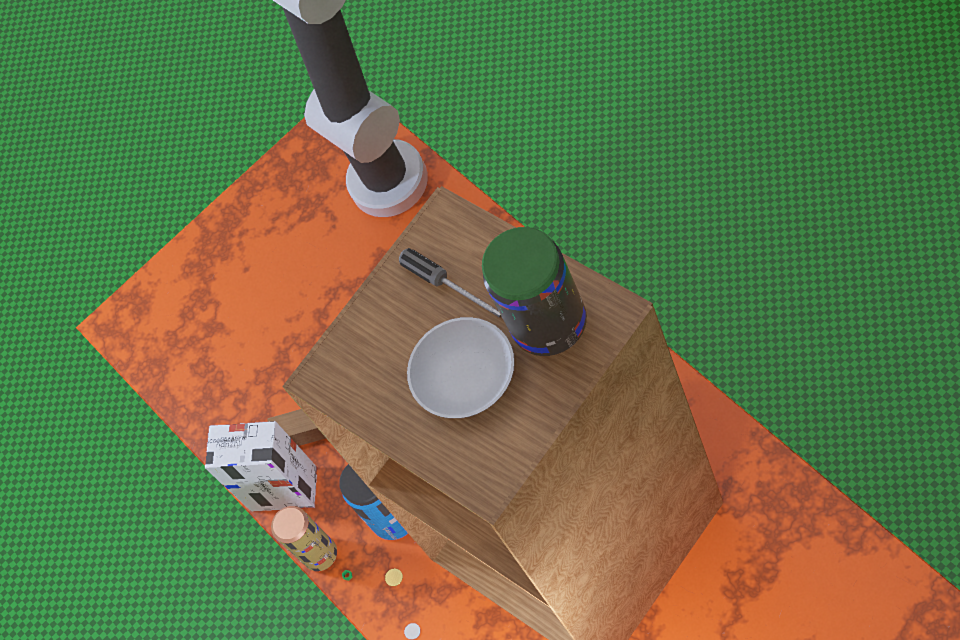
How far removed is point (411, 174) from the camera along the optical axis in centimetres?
268.2

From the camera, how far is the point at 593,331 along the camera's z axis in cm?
184.1

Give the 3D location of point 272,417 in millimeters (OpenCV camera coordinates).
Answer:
(-304, 143, 2550)

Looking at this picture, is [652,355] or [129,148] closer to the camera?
[652,355]

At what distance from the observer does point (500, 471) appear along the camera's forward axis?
1.80 metres

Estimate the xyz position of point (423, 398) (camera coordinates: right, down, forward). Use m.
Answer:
(-0.060, 0.083, 1.838)

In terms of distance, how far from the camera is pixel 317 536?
239.5 cm

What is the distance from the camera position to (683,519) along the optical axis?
7.417 feet

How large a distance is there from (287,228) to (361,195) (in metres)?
0.14

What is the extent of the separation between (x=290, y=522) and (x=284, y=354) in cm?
35.6

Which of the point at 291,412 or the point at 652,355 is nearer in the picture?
the point at 652,355

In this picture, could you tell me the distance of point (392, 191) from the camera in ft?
8.78

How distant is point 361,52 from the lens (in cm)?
384.1

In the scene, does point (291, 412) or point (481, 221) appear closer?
point (481, 221)

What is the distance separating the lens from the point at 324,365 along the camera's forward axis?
1.90 meters

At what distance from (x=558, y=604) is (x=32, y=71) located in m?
2.49

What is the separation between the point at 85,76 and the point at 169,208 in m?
0.45
